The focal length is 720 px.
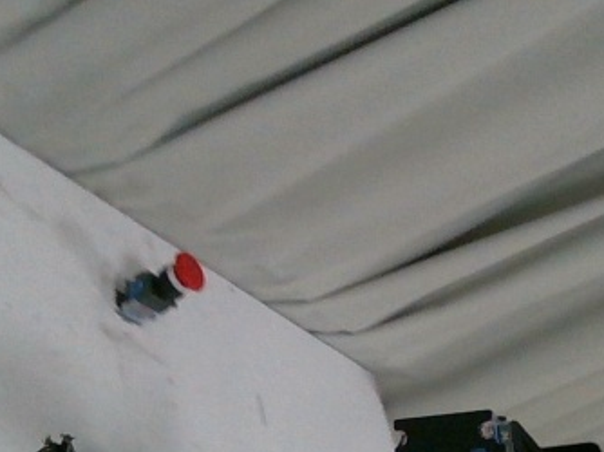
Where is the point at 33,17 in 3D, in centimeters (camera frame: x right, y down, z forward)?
(-18.5, -14.3, 50.9)

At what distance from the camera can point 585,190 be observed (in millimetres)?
821

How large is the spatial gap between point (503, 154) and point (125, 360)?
1.366 feet

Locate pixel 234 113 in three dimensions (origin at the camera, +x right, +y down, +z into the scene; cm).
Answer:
(-5.6, -9.2, 60.8)

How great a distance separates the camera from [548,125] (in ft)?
2.327

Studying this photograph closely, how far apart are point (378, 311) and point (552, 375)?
0.350 meters

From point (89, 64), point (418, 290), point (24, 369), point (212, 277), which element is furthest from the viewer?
point (418, 290)

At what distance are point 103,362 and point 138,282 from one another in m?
0.081

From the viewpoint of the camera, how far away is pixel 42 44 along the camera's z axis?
520 mm

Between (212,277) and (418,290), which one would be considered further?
(418,290)

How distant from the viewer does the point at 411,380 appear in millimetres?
1166

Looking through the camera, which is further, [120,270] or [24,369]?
[120,270]

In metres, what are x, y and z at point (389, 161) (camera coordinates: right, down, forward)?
(0.086, -0.062, 0.718)

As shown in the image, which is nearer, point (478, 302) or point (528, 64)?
point (528, 64)

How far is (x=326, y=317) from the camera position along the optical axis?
949 millimetres

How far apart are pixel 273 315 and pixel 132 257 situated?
0.918 ft

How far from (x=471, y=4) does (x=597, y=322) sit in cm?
68.2

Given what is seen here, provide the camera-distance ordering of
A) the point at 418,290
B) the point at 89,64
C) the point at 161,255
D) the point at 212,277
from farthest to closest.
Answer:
the point at 418,290, the point at 212,277, the point at 161,255, the point at 89,64

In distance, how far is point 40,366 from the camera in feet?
1.668

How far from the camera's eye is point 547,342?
1106 mm

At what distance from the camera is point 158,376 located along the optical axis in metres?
0.630

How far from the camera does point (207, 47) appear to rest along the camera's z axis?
21.48 inches

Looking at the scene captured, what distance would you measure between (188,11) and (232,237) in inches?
12.42
